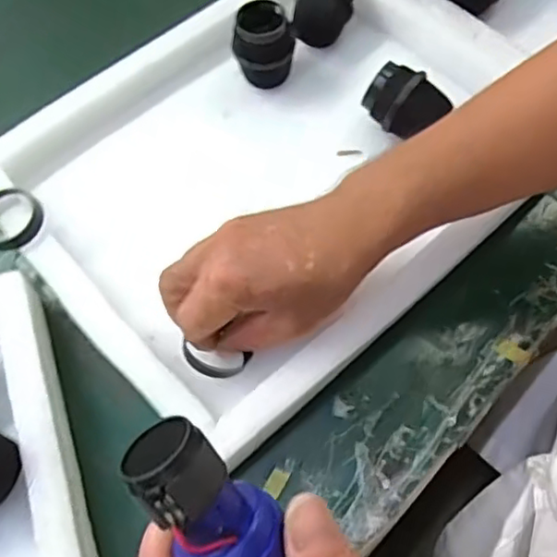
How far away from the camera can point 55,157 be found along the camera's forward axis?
18.30 inches

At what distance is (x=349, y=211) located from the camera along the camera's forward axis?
343mm

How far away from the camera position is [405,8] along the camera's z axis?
501 millimetres

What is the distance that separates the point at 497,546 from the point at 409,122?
0.298 metres

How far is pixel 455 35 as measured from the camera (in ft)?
1.601

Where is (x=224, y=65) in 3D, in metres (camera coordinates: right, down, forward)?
(-0.044, -0.172, 0.496)

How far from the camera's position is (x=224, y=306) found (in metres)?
0.345

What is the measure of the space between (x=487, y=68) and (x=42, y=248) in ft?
1.176

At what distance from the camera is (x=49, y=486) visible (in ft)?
1.131

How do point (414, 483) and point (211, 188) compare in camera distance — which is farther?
point (211, 188)

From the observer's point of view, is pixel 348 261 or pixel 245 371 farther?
pixel 245 371

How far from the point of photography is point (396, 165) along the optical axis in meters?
0.341

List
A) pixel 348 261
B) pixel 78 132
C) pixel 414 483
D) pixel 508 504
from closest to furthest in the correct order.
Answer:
pixel 348 261, pixel 414 483, pixel 508 504, pixel 78 132

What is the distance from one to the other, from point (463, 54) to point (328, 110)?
118mm

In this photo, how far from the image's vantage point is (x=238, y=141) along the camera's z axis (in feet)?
1.586

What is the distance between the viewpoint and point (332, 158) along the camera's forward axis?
1.534ft

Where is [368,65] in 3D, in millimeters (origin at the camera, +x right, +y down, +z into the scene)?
(74, -175, 501)

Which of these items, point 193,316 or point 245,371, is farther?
point 245,371

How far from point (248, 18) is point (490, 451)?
383mm

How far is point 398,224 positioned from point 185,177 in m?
0.202

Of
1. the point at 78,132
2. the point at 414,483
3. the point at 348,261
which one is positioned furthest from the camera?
the point at 78,132

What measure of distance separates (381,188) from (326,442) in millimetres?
163

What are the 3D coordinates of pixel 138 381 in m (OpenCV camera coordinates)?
(-0.083, 0.061, 0.373)
